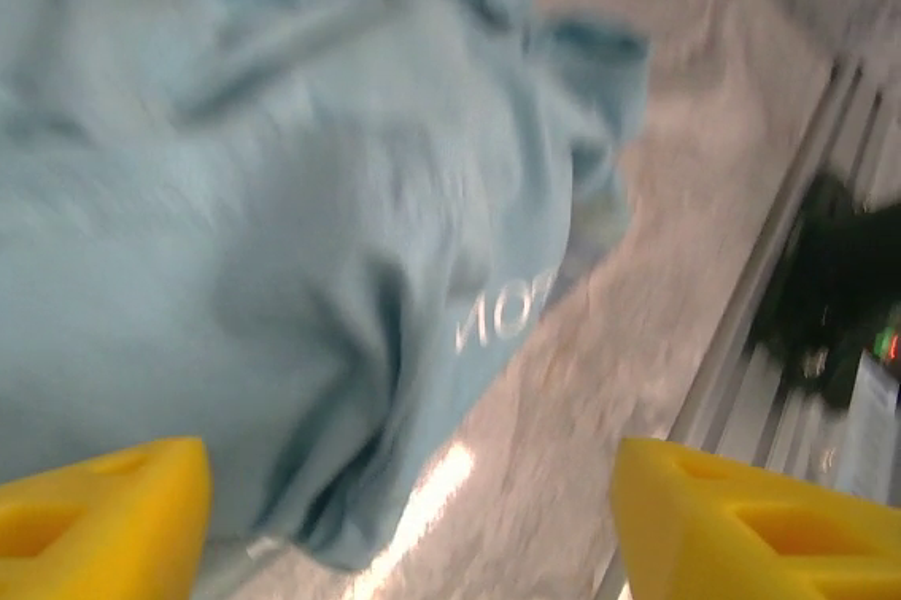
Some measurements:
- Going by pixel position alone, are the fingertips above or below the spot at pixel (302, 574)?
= above
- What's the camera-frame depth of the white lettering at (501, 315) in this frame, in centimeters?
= 20.7
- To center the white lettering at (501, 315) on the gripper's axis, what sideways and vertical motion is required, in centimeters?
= right by 3.1, then down by 4.0
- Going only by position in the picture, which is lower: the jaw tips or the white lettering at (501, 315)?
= the jaw tips
